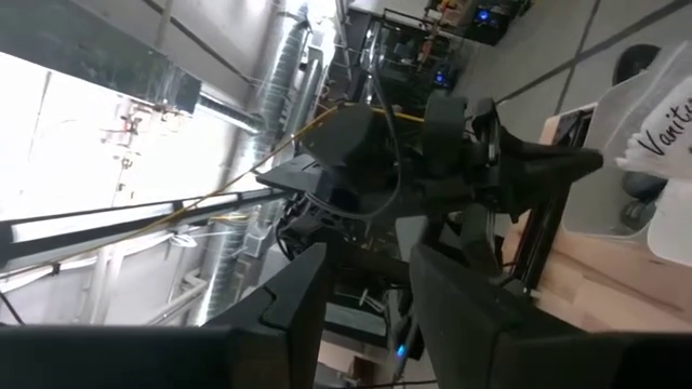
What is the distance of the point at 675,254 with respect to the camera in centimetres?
29.0

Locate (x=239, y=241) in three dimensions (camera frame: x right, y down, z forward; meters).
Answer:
(-1.519, 0.652, 5.142)

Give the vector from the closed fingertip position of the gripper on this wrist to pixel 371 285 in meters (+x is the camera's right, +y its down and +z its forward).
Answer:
(0.042, 0.145, 0.536)

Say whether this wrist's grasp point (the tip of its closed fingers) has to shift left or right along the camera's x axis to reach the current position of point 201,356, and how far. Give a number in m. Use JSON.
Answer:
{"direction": "left", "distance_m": 0.024}

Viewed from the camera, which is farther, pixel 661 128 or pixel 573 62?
pixel 573 62

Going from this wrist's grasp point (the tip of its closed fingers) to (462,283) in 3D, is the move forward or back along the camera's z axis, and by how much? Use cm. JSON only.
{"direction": "back", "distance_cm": 3.2}

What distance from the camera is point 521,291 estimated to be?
0.60 meters

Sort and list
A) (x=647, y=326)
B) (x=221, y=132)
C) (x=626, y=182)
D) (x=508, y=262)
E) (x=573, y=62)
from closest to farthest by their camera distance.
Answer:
(x=647, y=326) < (x=626, y=182) < (x=508, y=262) < (x=573, y=62) < (x=221, y=132)

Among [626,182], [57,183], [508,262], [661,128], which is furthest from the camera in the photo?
[57,183]

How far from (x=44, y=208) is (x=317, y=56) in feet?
14.18

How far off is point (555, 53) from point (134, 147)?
3.66 metres

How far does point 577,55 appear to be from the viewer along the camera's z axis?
257.8cm

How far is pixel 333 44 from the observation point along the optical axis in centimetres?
566.1

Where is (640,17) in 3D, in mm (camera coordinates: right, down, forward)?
(1727, -1041, 2017)

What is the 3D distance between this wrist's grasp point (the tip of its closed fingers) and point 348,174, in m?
0.20

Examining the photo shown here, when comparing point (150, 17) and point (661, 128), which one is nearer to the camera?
point (661, 128)

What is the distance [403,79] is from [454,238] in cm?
544.0

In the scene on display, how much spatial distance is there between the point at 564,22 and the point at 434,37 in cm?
298.7

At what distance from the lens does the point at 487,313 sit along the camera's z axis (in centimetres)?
6.4

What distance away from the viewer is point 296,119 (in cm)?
534.7

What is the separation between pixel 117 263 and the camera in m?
2.89

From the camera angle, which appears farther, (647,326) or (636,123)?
(647,326)

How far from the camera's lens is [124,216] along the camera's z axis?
2068mm

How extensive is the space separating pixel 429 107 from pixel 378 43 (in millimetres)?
6141

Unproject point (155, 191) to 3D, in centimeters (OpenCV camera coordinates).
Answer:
(-177.1, -5.0, 329.0)

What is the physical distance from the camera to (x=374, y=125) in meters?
0.30

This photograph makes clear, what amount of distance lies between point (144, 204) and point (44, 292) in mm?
1092
